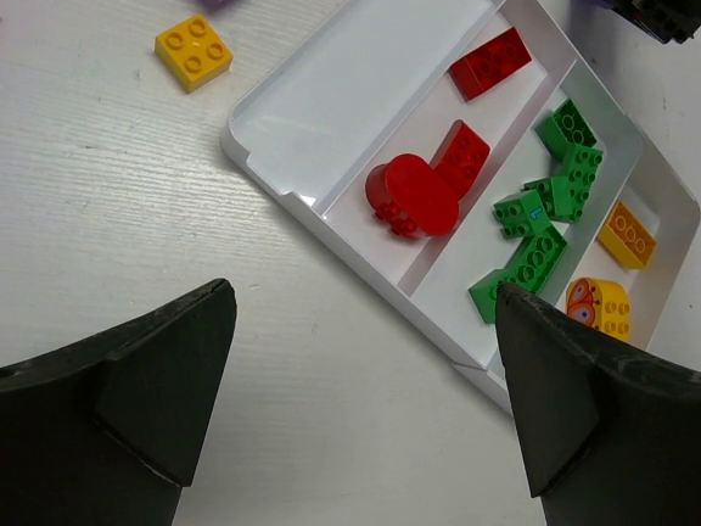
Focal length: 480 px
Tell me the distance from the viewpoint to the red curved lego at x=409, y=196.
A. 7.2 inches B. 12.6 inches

B

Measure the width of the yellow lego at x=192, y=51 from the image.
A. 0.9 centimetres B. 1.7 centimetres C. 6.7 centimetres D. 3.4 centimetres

D

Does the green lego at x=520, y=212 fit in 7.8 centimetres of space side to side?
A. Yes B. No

A

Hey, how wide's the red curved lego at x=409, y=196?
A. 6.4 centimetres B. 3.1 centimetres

A

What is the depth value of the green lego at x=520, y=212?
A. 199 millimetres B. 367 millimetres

B

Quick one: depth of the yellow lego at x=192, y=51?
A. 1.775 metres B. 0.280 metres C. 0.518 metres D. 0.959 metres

B

